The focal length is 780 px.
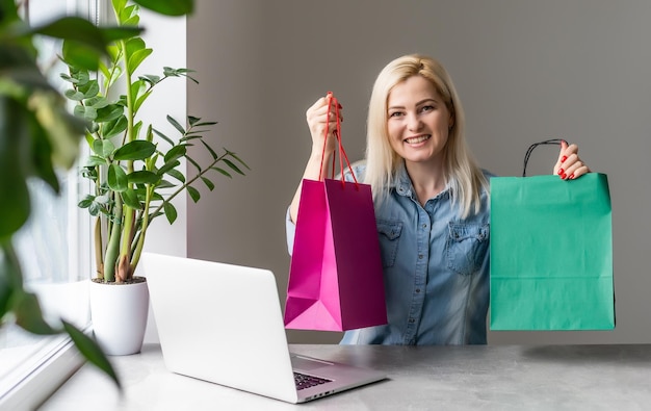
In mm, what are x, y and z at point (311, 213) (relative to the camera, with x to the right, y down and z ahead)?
(-27, 16, 1521)

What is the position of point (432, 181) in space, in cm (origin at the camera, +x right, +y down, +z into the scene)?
(27, -6, 197)

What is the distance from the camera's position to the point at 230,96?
2.53 m

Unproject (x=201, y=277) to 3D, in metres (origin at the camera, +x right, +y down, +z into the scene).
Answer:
(-0.22, 0.13, 1.38)

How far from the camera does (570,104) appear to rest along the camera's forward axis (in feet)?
9.89

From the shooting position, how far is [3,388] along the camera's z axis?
123cm

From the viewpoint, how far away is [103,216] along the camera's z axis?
187cm

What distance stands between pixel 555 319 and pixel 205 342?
720 millimetres

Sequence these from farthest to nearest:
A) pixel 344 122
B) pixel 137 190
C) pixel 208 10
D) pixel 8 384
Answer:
pixel 344 122 > pixel 208 10 > pixel 137 190 > pixel 8 384

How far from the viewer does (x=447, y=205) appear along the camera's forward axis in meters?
1.93

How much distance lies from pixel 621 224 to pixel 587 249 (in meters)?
1.58

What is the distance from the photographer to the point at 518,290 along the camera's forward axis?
1.62 m

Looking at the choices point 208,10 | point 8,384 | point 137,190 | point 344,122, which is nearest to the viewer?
point 8,384

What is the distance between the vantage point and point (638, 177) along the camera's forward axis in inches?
119

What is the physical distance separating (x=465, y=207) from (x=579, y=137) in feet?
4.37

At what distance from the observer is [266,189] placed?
292cm

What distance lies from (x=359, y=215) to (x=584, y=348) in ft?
2.00

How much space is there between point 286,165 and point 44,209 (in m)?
1.52

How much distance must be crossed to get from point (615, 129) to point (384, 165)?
1.46m

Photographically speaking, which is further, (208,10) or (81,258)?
(208,10)

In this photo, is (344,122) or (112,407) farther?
(344,122)

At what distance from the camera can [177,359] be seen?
1484mm

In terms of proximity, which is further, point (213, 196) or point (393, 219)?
point (213, 196)
